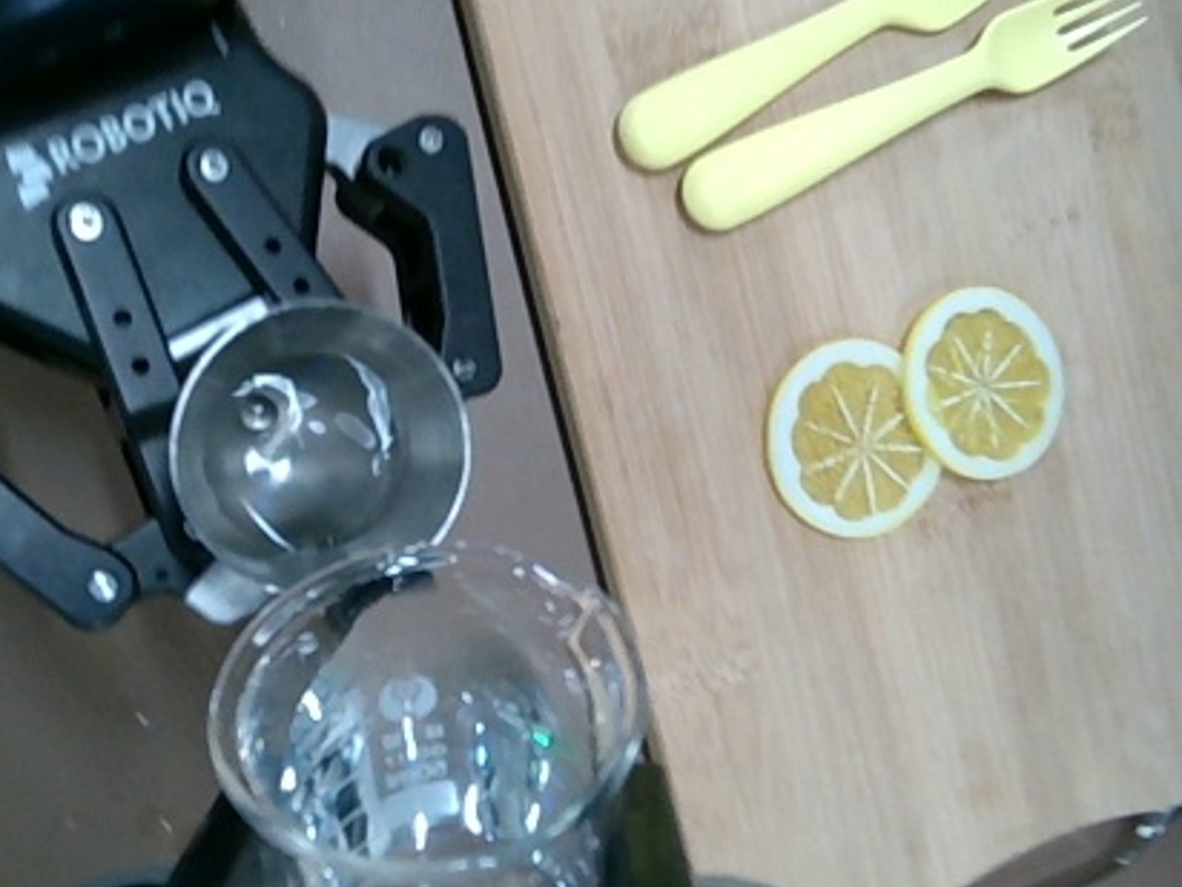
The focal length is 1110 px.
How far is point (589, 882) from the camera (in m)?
0.142
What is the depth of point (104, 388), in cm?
19.5
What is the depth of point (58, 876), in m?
0.304
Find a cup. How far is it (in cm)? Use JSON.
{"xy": [428, 713], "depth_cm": 15.2}
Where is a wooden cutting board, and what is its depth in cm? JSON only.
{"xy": [1091, 641], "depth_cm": 35.1}
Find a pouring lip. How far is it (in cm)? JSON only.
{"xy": [239, 779], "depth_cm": 13.7}
